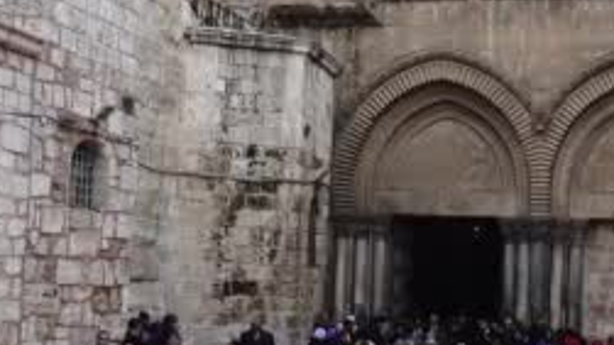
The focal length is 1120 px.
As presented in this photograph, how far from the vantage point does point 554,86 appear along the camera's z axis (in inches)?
802

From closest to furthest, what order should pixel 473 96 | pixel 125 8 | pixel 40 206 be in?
1. pixel 40 206
2. pixel 125 8
3. pixel 473 96

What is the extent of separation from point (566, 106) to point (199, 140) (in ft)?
21.9

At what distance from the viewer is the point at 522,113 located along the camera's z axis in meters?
20.5

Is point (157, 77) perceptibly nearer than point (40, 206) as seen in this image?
No

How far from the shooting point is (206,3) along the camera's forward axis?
19.6 meters

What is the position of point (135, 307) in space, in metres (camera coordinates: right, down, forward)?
(-2.54, 2.03, 17.24)

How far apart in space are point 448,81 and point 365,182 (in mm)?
2516

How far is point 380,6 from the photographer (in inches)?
862

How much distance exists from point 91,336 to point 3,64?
3.31 m

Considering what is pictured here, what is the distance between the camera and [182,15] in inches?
731

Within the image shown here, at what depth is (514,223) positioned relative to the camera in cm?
2056

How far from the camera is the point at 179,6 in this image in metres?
18.4

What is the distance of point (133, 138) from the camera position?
49.0 ft

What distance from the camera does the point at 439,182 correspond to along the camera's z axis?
21.5m

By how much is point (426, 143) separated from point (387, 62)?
1.71 metres

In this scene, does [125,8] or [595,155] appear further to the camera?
[595,155]

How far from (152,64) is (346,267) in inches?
258

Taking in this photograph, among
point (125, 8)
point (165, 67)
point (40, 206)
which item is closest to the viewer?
point (40, 206)

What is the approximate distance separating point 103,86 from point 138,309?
4.39 m

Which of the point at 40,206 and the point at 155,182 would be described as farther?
the point at 155,182

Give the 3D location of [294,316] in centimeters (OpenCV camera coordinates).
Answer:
(-20, 240, 1872)

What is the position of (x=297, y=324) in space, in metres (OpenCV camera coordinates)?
(-0.16, 2.53, 18.80)
